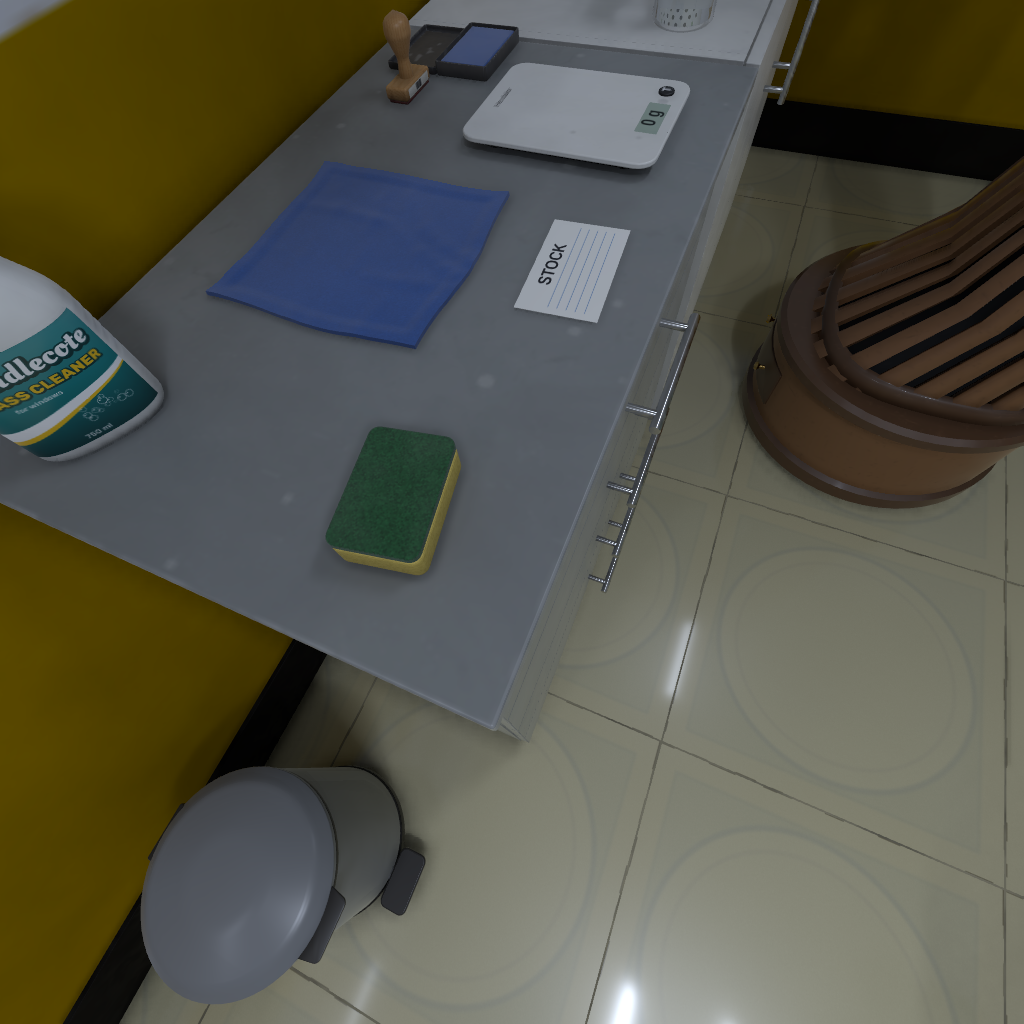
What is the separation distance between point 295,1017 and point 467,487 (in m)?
1.055

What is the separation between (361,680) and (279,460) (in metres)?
0.826

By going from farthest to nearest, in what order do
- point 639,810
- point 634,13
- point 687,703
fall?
point 687,703, point 639,810, point 634,13

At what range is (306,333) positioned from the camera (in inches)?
17.76

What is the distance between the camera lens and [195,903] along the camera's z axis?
0.607 m

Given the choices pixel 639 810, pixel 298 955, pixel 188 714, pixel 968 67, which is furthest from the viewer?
pixel 968 67

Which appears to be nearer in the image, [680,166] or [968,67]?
[680,166]

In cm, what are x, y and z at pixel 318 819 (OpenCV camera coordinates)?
(-25.6, 40.6, 65.9)

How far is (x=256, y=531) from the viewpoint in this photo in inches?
14.28

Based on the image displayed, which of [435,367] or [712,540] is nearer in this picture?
[435,367]

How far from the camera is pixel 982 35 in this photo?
144.3cm

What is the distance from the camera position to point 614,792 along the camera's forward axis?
965 mm

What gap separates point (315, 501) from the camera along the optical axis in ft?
1.217

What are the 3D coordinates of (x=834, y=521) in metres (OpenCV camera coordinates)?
(0.765, 0.023, 1.184)

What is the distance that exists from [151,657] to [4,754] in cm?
16.6

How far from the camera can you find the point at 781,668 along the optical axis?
1045 mm

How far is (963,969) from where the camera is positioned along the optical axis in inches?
32.24

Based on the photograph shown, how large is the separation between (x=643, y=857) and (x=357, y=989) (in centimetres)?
54.4

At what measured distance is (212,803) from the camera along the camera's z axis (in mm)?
665

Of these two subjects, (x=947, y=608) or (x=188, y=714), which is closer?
(x=188, y=714)

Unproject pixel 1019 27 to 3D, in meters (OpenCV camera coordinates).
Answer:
(1.429, -1.365, 1.405)

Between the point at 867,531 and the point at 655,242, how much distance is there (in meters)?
1.027

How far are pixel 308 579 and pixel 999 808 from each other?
127.8 centimetres
